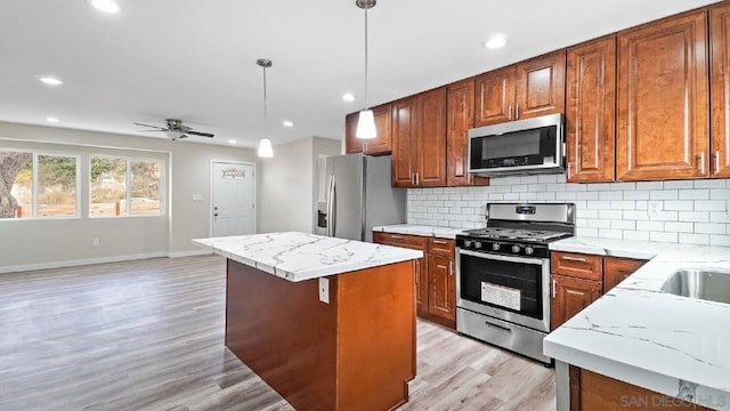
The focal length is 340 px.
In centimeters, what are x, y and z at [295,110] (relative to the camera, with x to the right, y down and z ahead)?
(-90, -124, 448)

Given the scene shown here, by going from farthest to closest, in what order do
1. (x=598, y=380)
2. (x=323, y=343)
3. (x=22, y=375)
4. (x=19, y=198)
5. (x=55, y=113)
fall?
(x=19, y=198) > (x=55, y=113) > (x=22, y=375) > (x=323, y=343) > (x=598, y=380)

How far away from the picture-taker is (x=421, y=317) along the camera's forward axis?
3.51 meters

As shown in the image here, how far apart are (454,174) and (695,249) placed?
5.97 ft

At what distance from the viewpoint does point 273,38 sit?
8.24ft

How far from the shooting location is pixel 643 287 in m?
1.25

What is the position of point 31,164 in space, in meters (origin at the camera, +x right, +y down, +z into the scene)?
(-5.56, -0.67, 5.74)

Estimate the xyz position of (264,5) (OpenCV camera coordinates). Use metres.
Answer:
(-0.61, -1.22, 2.09)

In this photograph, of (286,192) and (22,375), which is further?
(286,192)

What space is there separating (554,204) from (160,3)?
3.24 m

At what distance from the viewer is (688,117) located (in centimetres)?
214

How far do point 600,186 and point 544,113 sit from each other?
0.73 meters

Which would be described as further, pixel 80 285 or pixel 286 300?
pixel 80 285

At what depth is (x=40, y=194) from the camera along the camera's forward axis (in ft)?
19.1

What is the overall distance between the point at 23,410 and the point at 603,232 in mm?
4073

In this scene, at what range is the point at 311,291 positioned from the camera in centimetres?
196

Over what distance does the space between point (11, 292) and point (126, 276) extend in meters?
1.22

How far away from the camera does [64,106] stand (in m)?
4.36

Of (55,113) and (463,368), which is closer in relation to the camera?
(463,368)

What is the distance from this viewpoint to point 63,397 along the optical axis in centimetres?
214

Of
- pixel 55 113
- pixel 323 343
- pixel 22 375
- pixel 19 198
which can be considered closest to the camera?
pixel 323 343

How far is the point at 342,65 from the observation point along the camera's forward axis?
301 centimetres

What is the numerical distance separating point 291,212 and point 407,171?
12.4 feet
